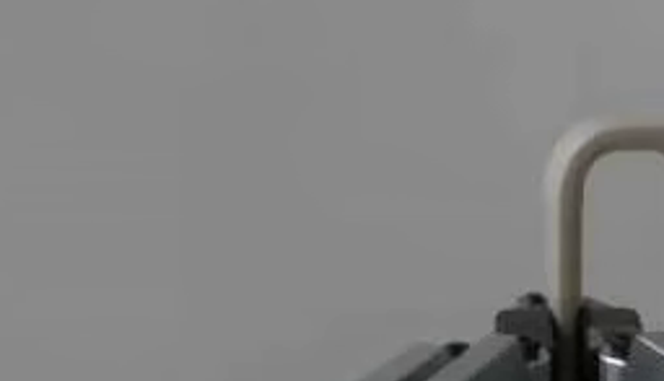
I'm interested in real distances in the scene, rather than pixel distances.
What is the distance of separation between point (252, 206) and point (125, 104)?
3.90 inches

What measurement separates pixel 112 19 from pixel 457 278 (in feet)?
0.872

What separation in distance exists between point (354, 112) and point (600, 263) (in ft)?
0.589

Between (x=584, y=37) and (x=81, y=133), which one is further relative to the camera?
(x=81, y=133)

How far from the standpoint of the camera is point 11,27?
56.6 cm

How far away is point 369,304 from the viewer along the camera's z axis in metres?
0.537

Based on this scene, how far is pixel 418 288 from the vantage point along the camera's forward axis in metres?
0.532

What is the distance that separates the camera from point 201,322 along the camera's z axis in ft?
1.814

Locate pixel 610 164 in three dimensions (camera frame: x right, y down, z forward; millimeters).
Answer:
(174, -15, 511)

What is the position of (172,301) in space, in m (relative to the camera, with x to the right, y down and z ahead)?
(-0.091, 0.066, 0.554)

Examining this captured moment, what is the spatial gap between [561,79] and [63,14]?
0.310 m

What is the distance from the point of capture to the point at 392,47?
0.535 meters

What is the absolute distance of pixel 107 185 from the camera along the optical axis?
0.559 metres

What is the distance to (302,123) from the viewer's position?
1.784 feet

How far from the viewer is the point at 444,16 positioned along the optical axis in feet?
1.737

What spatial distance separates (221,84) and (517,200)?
0.644 feet

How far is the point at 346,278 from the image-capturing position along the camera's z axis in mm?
540

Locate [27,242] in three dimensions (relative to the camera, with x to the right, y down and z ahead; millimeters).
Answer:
(-177, 29, 565)

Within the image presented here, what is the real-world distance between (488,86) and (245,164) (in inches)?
6.20
